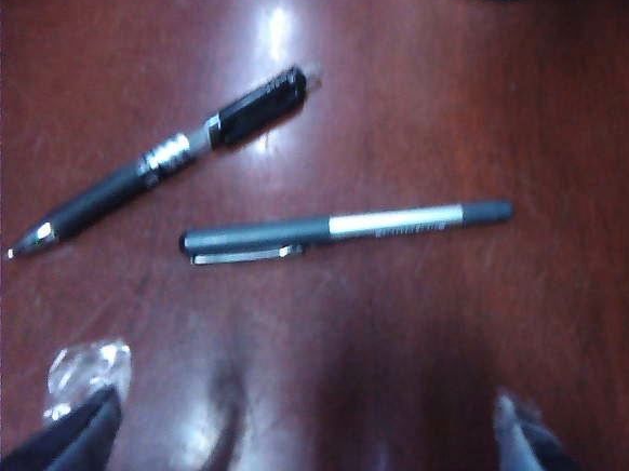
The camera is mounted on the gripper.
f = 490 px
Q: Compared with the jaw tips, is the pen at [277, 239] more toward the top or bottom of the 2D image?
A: top
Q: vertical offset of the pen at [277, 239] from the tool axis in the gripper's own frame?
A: down 0.024 m
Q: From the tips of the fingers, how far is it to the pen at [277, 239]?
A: 0.106 m
